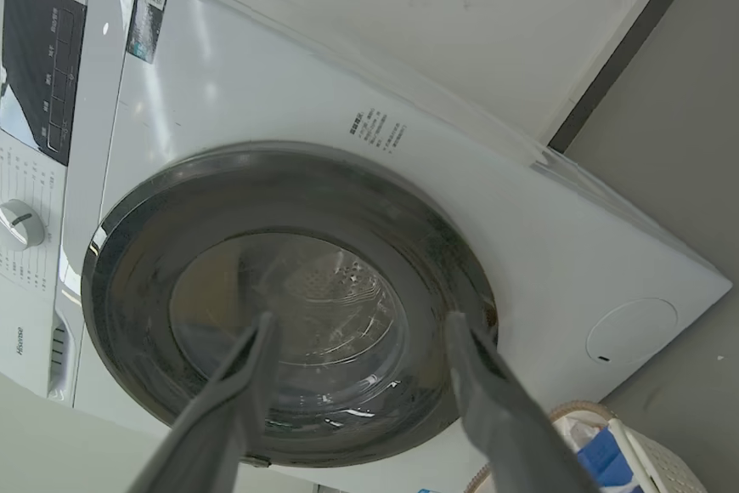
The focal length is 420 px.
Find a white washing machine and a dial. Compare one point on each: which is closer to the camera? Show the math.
White washing machine: pixel (245, 175), depth ~ 37.1 cm
Dial: pixel (18, 223), depth ~ 45.0 cm
Comparison: 37.1 < 45.0
Closer to the camera: white washing machine
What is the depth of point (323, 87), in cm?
36.6
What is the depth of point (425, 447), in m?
0.667
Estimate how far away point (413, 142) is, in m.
0.393
